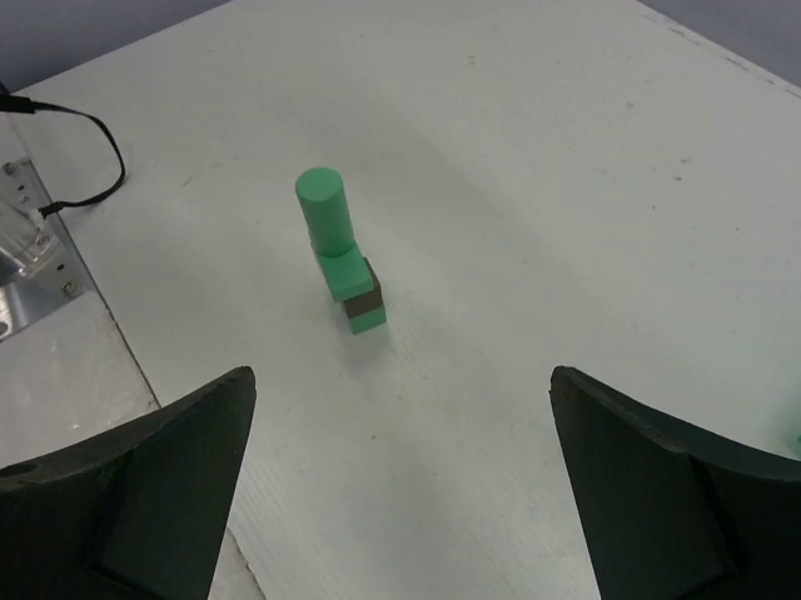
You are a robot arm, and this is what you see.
(1) If the items were listed from top to bottom as they appear in the image, would the tan block @ [364, 300] come before the green cylinder @ [322, 206]?
Solution: no
(2) Seen from the camera, to align the gripper with the green cylinder @ [322, 206], should I move the green cylinder @ [322, 206] right or left?
Solution: right
